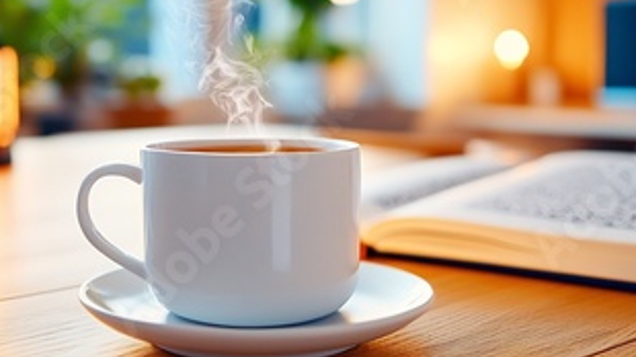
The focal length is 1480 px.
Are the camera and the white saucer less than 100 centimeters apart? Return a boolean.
True

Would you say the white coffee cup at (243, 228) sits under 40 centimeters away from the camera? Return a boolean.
False

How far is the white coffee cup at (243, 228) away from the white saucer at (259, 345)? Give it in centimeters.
~5.5 centimeters.

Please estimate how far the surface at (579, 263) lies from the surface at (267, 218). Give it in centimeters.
~21.4 centimeters.

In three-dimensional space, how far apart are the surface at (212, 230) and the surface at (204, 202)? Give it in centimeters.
~1.4 centimeters.

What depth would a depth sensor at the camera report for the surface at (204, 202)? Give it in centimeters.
~67.2 centimeters.

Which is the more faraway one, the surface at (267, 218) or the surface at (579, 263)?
The surface at (579, 263).

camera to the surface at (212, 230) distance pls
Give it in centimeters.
~67.2 centimeters.

